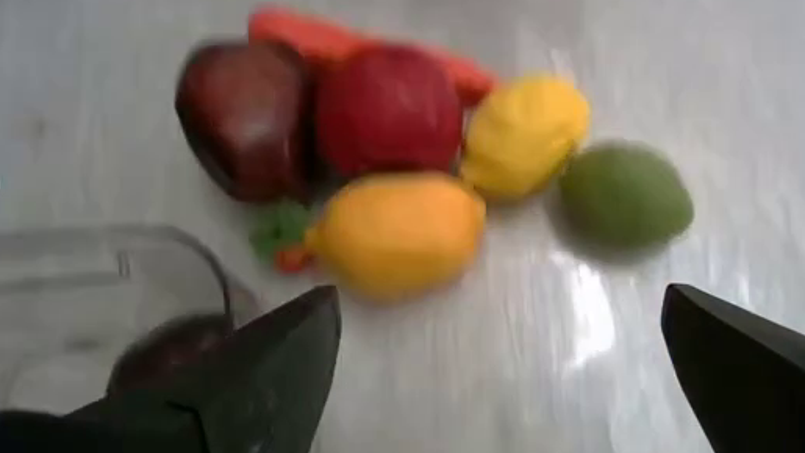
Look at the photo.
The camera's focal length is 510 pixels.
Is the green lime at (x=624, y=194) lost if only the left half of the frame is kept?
Yes.
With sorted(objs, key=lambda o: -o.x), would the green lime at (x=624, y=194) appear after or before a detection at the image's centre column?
Before.
